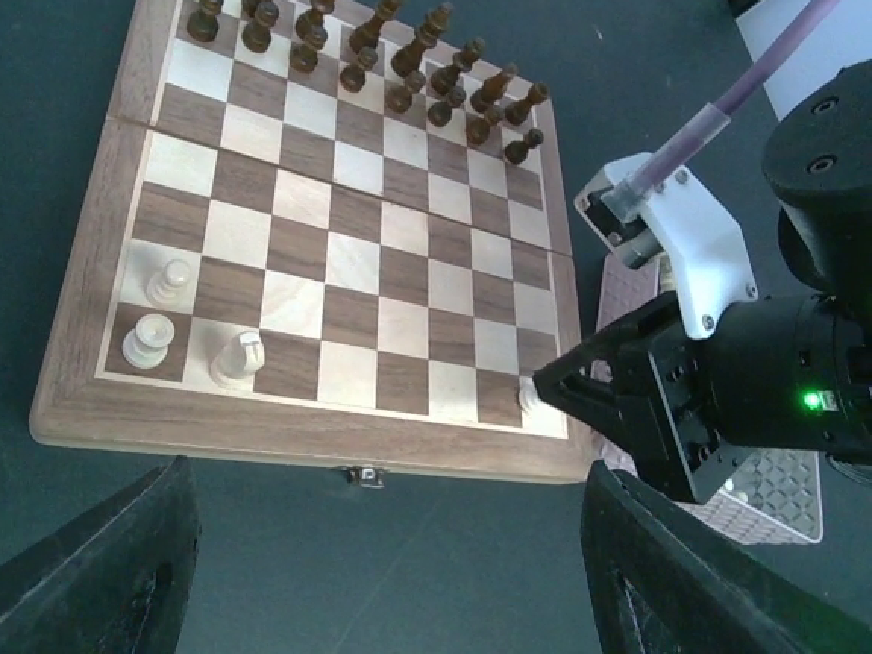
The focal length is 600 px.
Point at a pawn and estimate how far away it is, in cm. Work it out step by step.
Position in the image: (516, 152)
Endpoints: (507, 160), (539, 130)
Size in pixels = sqrt((539 - 507)^2 + (160 - 130)^2) = 44 px
Physical size ≈ 2.8 cm
Distance from the camera = focal length * physical size / size in pixels = 600 * 2.8 / 44 = 38.2 cm
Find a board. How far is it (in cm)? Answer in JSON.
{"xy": [395, 260], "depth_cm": 32.4}
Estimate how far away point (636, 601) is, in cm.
7.9
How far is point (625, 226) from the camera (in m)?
0.233
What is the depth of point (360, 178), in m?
0.331
